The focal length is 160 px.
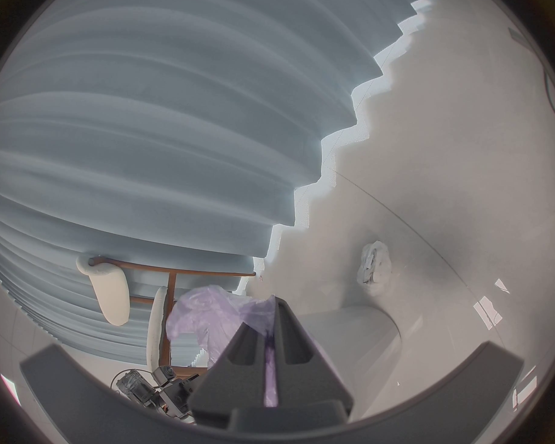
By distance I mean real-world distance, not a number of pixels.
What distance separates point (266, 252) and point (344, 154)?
47.3 cm

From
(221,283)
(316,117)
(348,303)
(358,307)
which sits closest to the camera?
(358,307)

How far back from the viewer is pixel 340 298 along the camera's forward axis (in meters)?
0.35

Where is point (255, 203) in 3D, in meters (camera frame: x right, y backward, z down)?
(-0.062, -0.446, -0.054)

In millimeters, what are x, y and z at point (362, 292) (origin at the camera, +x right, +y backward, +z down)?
(195, -312, 159)

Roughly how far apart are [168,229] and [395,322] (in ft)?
2.14

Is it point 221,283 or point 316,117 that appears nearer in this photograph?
point 316,117

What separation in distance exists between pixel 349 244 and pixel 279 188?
10.77 inches

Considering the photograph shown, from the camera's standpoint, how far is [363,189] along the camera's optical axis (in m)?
0.36

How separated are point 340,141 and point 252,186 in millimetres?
305

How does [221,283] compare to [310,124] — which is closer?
[310,124]

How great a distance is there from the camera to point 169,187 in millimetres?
322

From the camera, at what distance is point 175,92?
0.23 m

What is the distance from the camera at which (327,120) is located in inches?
15.95

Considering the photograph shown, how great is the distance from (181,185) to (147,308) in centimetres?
77.1

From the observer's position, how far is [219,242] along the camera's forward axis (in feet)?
1.77

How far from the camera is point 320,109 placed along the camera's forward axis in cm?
36.7

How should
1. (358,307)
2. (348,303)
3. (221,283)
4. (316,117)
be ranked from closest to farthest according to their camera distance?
(358,307)
(348,303)
(316,117)
(221,283)

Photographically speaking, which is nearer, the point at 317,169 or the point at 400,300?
the point at 400,300

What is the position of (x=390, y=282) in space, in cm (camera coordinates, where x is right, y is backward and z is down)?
(23.4, -27.0, 12.4)

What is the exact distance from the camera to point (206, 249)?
51.4 cm

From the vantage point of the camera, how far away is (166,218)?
436 mm

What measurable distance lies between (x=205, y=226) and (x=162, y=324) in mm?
356
